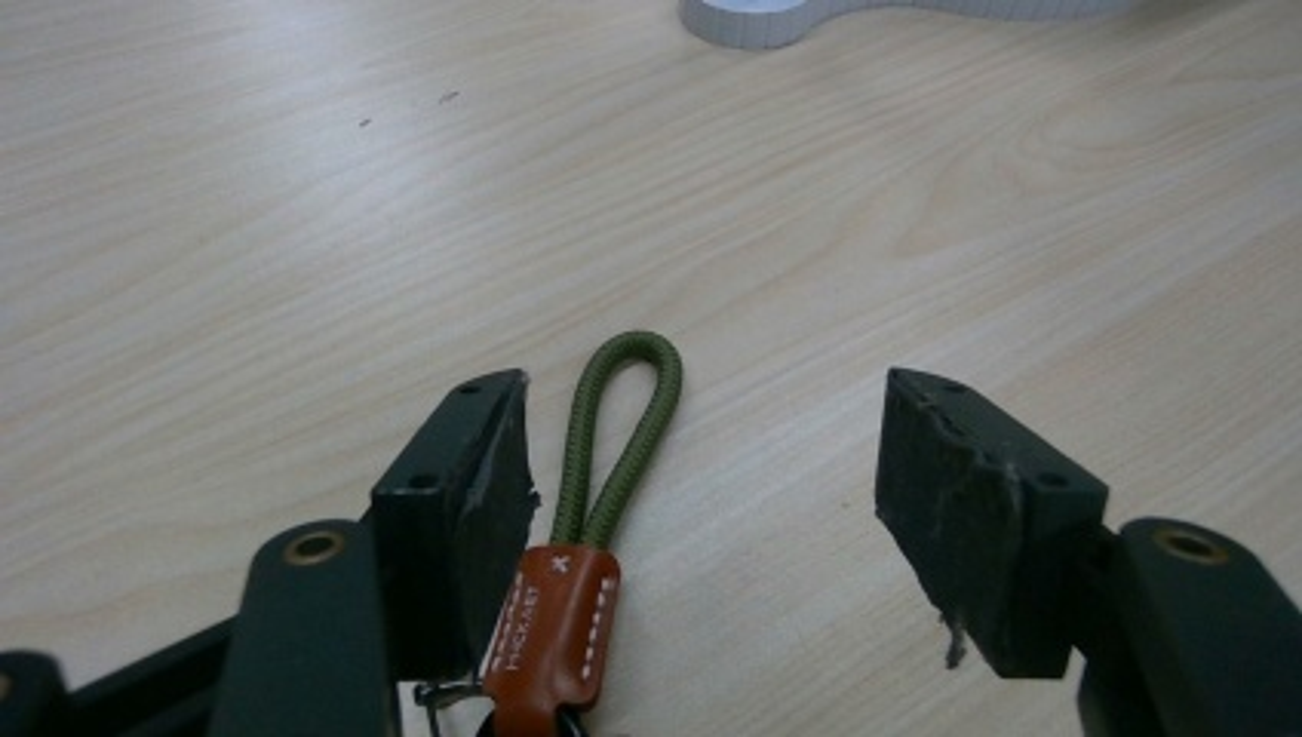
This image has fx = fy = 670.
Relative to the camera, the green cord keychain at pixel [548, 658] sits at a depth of 131 millimetres.
